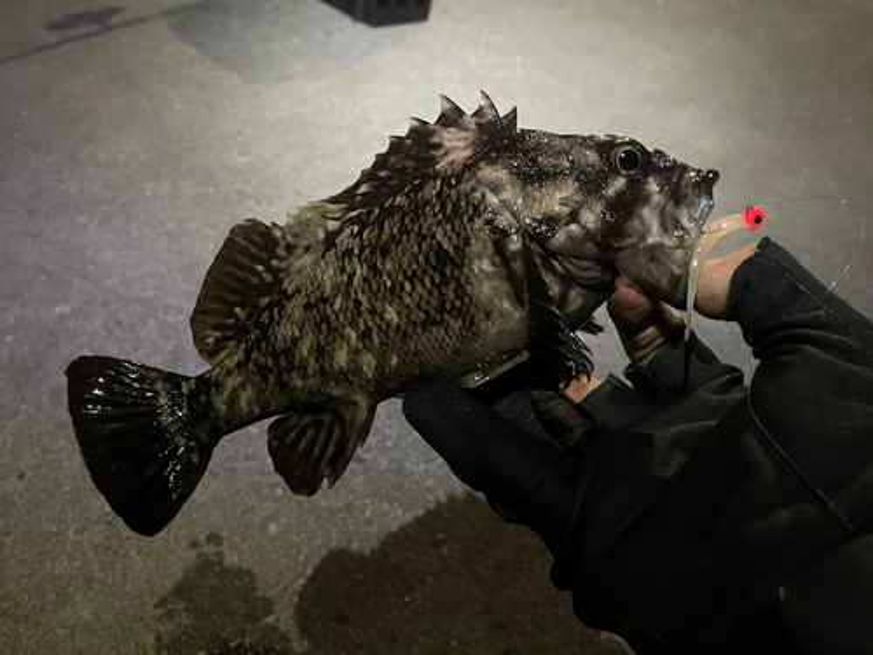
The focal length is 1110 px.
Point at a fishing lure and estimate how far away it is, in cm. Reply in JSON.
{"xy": [708, 245], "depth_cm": 36.2}
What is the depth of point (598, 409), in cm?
43.7
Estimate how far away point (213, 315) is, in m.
0.382
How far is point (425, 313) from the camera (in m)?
0.356
